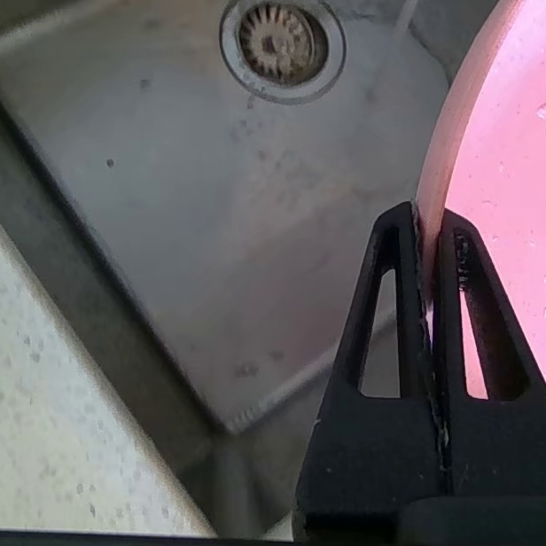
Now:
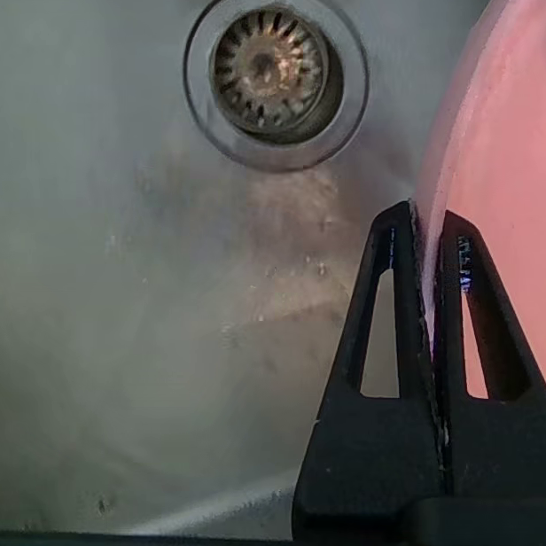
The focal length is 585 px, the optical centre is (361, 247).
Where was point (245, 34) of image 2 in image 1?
[249, 31]
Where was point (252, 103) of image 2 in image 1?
[270, 70]
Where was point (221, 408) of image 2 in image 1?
[329, 275]
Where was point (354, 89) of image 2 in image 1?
[332, 41]
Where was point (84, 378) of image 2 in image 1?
[232, 278]
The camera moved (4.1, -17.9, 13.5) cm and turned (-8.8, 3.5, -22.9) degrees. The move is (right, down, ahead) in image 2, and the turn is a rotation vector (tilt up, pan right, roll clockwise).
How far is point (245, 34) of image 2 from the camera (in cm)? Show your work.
Match in image 1: (249, 31)
Lens distortion: small
Corrected for the turn = (249, 31) rotated by (8.8, -3.5, 22.9) degrees = (323, -116)
Parallax in y = -116 - 34 = -150 px
Pixels from centre = -116 - 247 = -363 px
Depth = (focal length · move down - pixels from centre · move ahead) / parallax = (585 · (-17.9) - (-363) · 13.5) / (-150) = (-10471.5 - (-4900.5)) / (-150) = -5571 / (-150) = 37.1 cm
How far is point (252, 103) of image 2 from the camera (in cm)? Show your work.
Match in image 1: (270, 70)
Lens distortion: small
Corrected for the turn = (270, 70) rotated by (8.8, -3.5, 22.9) degrees = (327, -64)
Parallax in y = -64 - 103 = -167 px
Pixels from centre = -64 - 247 = -311 px
Depth = (focal length · move down - pixels from centre · move ahead) / parallax = (585 · (-17.9) - (-311) · 13.5) / (-167) = (-10471.5 - (-4198.5)) / (-167) = -6273 / (-167) = 37.6 cm
